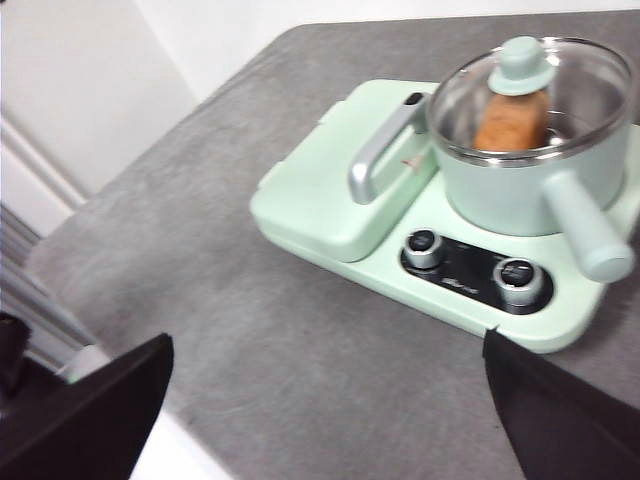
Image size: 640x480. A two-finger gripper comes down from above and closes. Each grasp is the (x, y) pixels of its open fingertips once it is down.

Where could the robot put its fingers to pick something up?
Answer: [[397, 235], [455, 271]]

